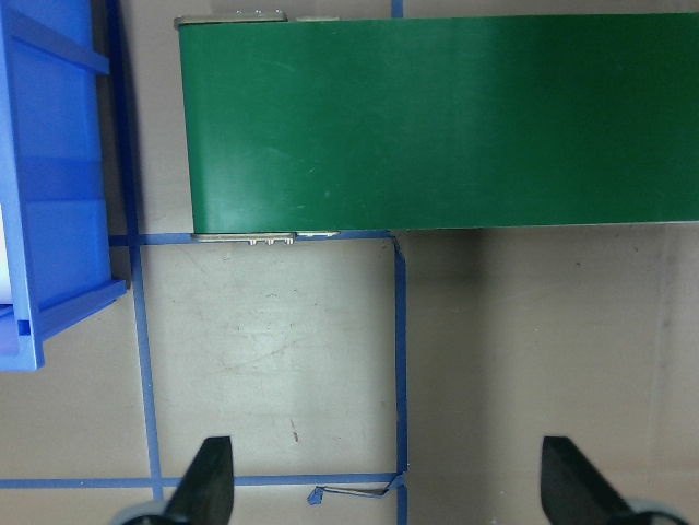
What depth would a depth sensor at the camera report for point [173, 244]?

About 458 millimeters.

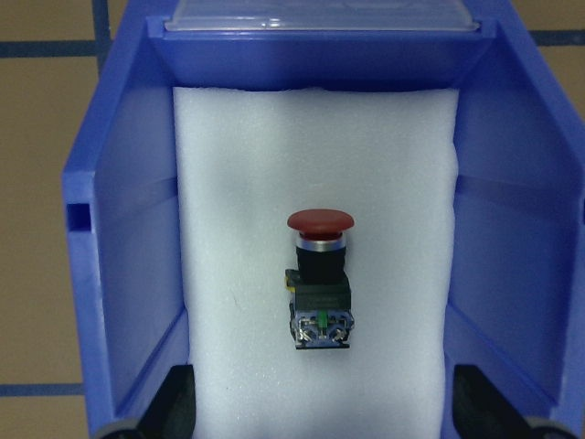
What depth would a depth sensor at the camera report for point [2, 294]?

About 299 millimeters.

